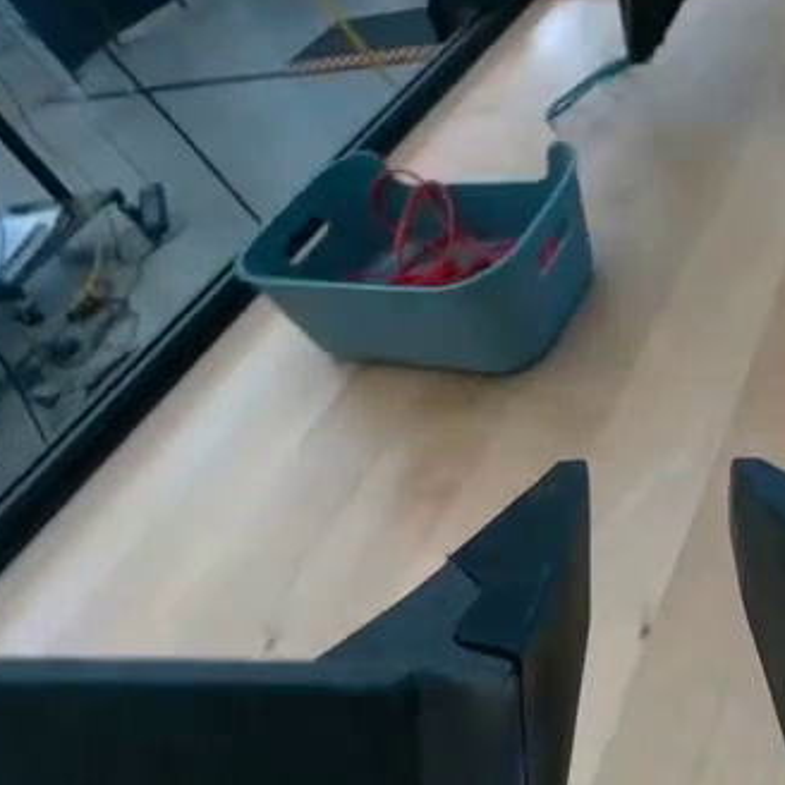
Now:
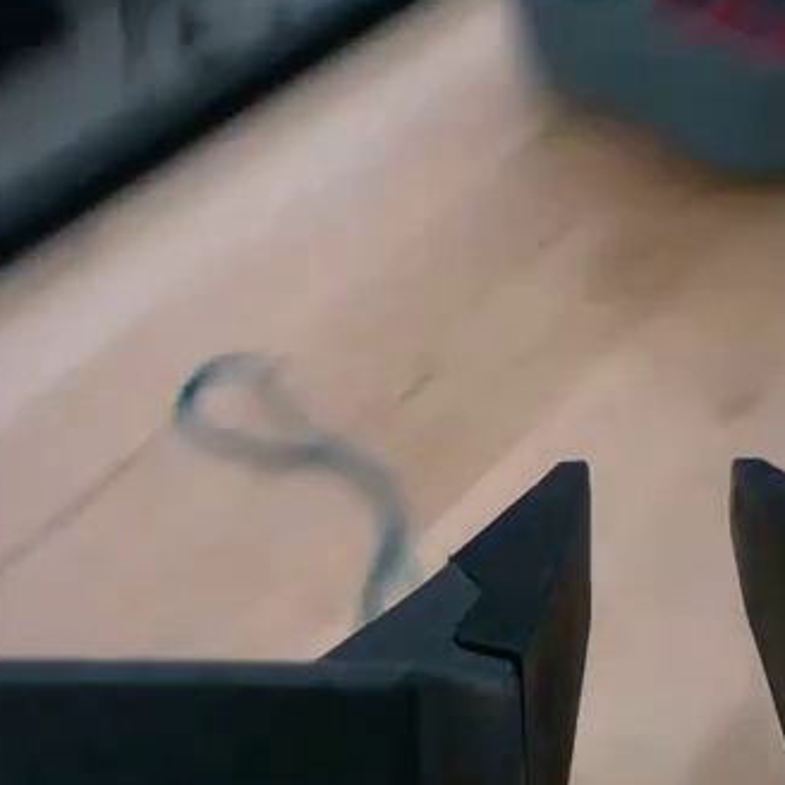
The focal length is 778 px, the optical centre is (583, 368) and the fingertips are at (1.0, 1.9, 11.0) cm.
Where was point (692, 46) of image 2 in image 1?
[423, 289]
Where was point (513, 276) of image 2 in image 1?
[339, 512]
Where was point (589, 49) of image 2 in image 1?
[351, 318]
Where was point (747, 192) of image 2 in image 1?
[505, 384]
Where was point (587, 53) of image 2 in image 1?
[350, 322]
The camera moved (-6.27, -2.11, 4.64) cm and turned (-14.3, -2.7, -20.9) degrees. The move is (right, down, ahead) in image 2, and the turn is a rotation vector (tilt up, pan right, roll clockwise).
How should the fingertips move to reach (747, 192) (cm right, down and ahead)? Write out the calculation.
Same point in image 1: (505, 384)
Lens distortion: small
Without the rotation = (505, 384) rotated by (14.3, 2.7, 20.9) degrees = (575, 168)
Parallax in x = 575 - 747 = -172 px
Pixels from centre = 575 - 583 = -8 px
Depth = (focal length * move right - pixels from centre * move ahead) / parallax = (778 * (-6.27) - (-8) * 4.64) / (-172) = (-4878.06 - (-37.12)) / (-172) = -4840.94 / (-172) = 28.1 cm
Right of the camera = (x - centre x) * depth / focal length = (747 - 583) * 28.1 / 778 = 5.9 cm
Down from the camera = (y - centre y) * depth / focal length = (192 - 368) * 28.1 / 778 = -6.4 cm
Offset = (right, down, depth) - fingertips = (5.9, -6.4, 28.1) - (1.0, 1.9, 11.0) = (4.9, -8.3, 17.1) cm
Is that point where the fingertips would close? no
